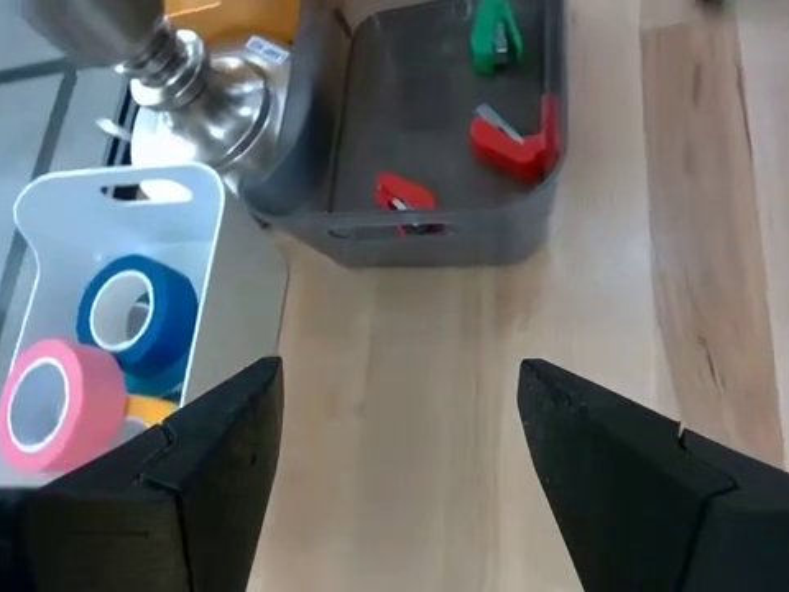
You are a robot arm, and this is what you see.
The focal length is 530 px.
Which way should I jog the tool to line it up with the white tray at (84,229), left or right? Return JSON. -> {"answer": "left"}
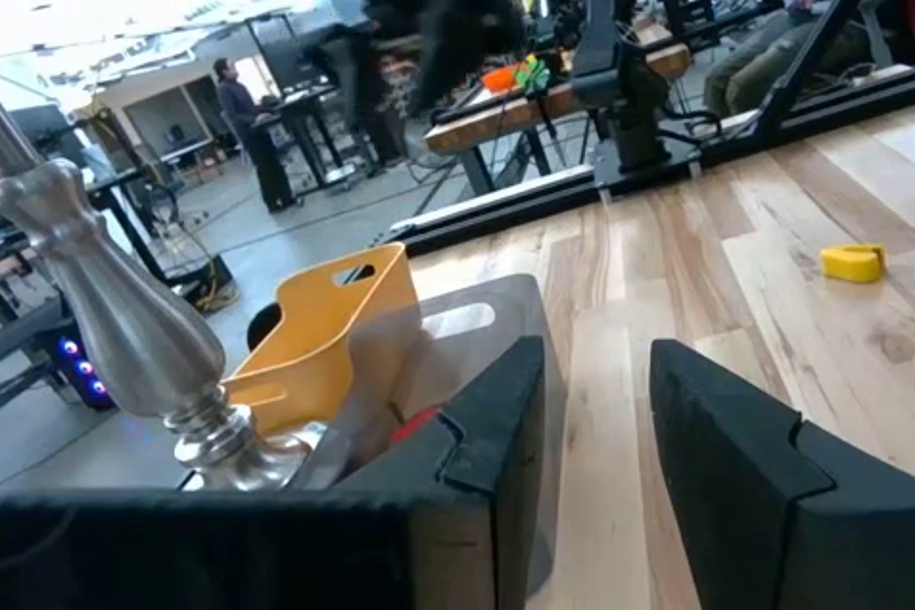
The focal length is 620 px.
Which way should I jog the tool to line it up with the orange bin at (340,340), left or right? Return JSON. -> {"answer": "left"}
